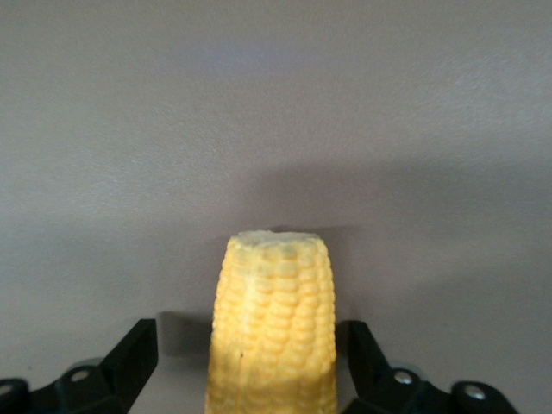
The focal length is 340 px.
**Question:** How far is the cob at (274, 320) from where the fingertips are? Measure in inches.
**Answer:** 2.6

